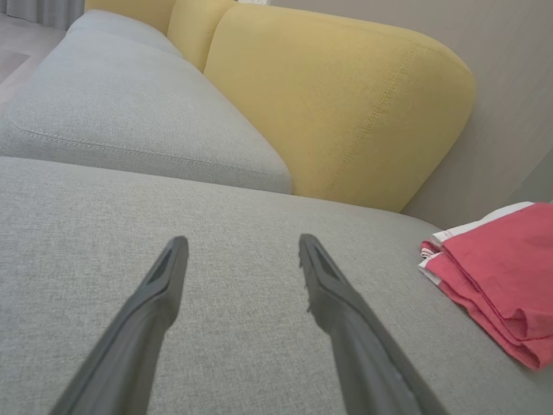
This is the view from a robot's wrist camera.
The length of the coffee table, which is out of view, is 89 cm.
dist the yellow backrest at (333,104) to the point at (168,160)? I need it in mm. 372
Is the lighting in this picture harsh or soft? The lighting is soft and even, with no harsh shadows.
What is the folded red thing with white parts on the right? It looks like a folded piece of red and white fabric, possibly a garment.
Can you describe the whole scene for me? A two-fingered gripper reaches over a light grey sofa with rounded yellow back cushions. A folded red and white cloth lies on the seat at the right. Behind the sofa is a plain greyish-beige wall, and a bit of pale floor and grey curtain shows at the upper left.
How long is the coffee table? The coffee table is 89 cm long.
